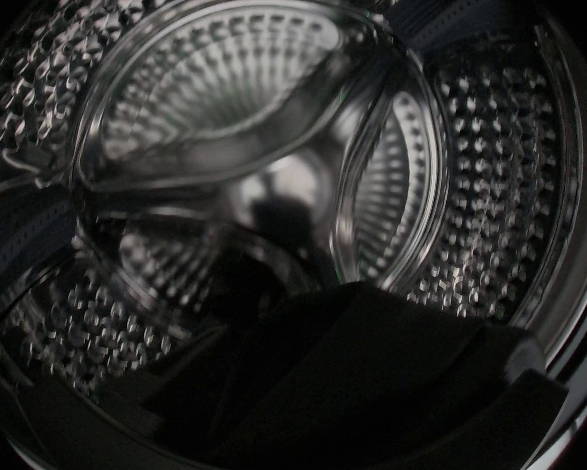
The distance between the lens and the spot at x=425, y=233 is 0.237 m.
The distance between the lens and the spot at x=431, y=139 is 0.191 m.
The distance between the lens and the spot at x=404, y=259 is 0.255 m.
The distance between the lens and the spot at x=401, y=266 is 0.260 m.
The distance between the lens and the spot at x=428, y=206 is 0.228 m.
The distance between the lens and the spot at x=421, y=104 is 0.167 m.
